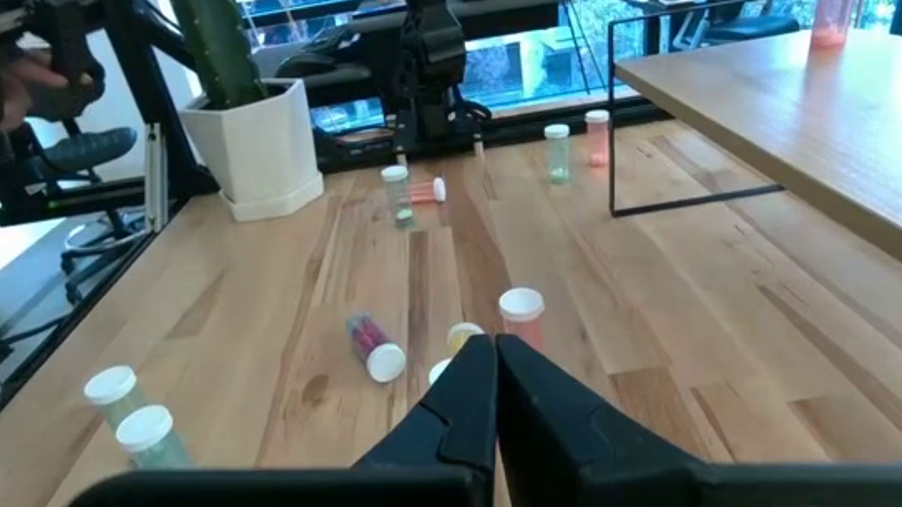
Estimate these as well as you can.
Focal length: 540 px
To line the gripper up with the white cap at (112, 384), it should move 21 centimeters left and 12 centimeters down.
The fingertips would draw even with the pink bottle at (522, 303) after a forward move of 20 centimeters.
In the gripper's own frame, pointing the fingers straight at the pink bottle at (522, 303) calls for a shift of 3 centimeters right and 8 centimeters down.
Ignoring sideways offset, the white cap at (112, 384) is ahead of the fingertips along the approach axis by 17 centimeters.
